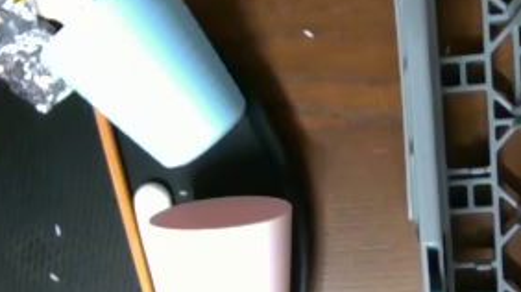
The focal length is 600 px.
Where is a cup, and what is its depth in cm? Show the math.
Location: (130, 54)
Edge pixels: (93, 4), (210, 144)
Apparent size = sqrt((210 - 93)^2 + (144 - 4)^2) = 182 px
True size: about 8.6 cm
Depth = focal length * true size / apparent size = 600 * 8.6 / 182 = 28.4 cm
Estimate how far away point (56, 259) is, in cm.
38.2
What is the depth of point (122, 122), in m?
0.317
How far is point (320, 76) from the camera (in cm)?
35.2
